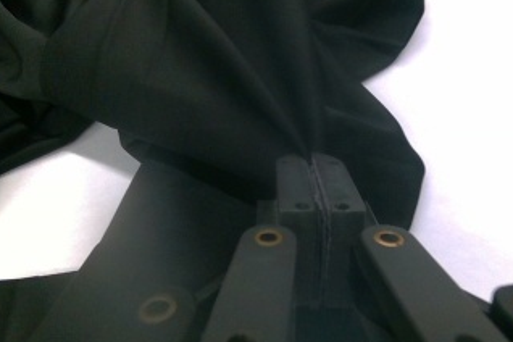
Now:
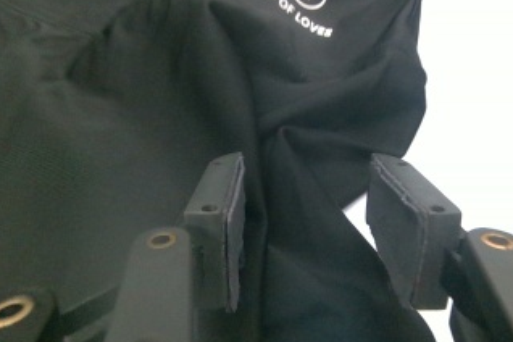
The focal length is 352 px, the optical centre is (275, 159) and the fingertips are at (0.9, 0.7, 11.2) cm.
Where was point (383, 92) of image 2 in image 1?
out of view
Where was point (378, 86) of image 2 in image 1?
out of view
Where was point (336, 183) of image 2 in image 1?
[353, 65]
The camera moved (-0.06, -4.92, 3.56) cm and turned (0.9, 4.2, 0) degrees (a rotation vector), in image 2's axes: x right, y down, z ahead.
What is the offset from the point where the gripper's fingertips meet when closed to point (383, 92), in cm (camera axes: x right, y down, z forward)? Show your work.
Same point in image 1: out of view, so can't triangulate
Depth ≈ 16.0 cm
Right of the camera = (x - centre x) * depth / focal length = (383 - 275) * 16.0 / 352 = 4.9 cm
Down from the camera = (y - centre y) * depth / focal length = (92 - 159) * 16.0 / 352 = -3.0 cm
Offset = (right, down, depth) - fingertips = (4.9, -3.0, 16.0) - (0.9, 0.7, 11.2) = (4.0, -3.7, 4.8) cm
Between the fingers? no
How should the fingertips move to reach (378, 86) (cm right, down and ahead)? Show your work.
Same point in image 1: out of view, so can't triangulate
Depth ≈ 16.0 cm
Right of the camera = (x - centre x) * depth / focal length = (378 - 275) * 16.0 / 352 = 4.7 cm
Down from the camera = (y - centre y) * depth / focal length = (86 - 159) * 16.0 / 352 = -3.3 cm
Offset = (right, down, depth) - fingertips = (4.7, -3.3, 16.0) - (0.9, 0.7, 11.2) = (3.8, -4.0, 4.8) cm
Between the fingers? no
